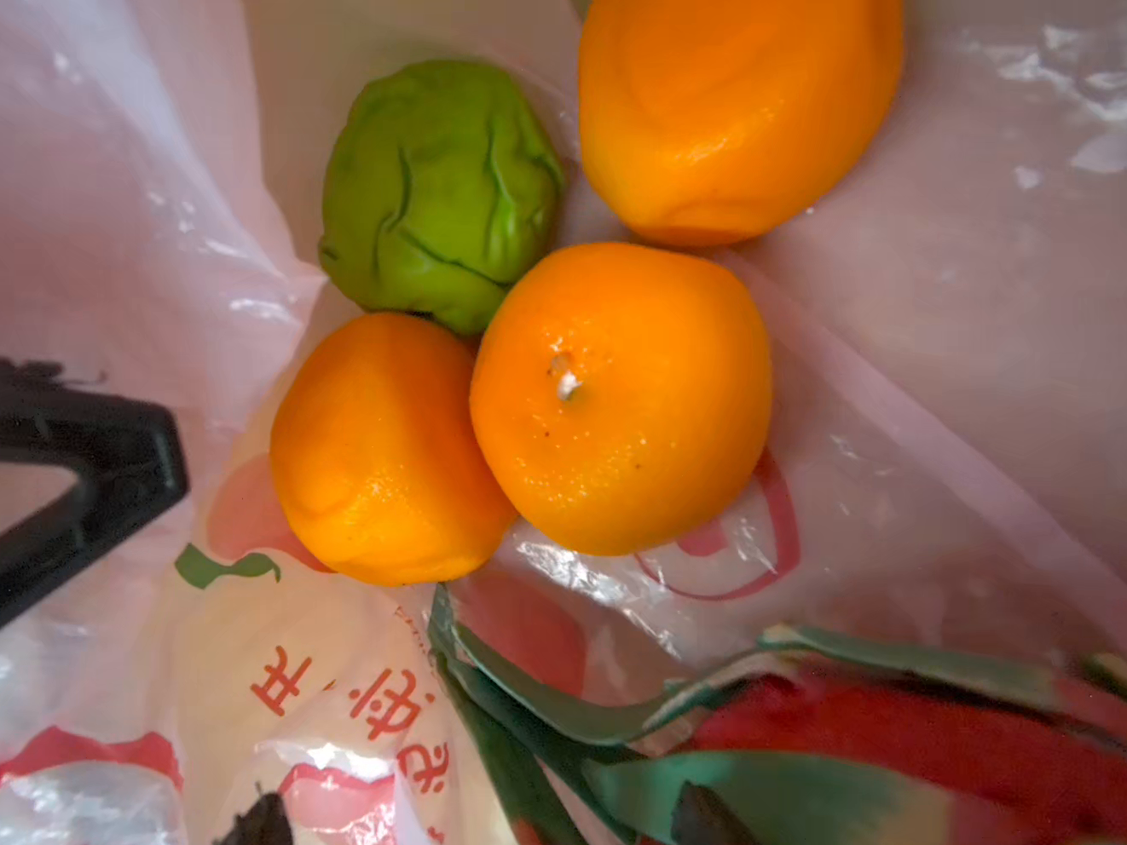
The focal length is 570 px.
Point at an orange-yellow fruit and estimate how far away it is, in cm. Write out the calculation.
Location: (621, 382)
Endpoints: (474, 374), (767, 427)
Apparent size = √((767 − 474)² + (427 − 374)²) = 298 px
Real size ≈ 7.0 cm
Distance from the camera = focal length × real size / apparent size = 570 × 7.0 / 298 = 13.4 cm
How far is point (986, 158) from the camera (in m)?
0.136
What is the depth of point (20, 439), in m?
0.079
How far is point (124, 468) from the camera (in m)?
0.089
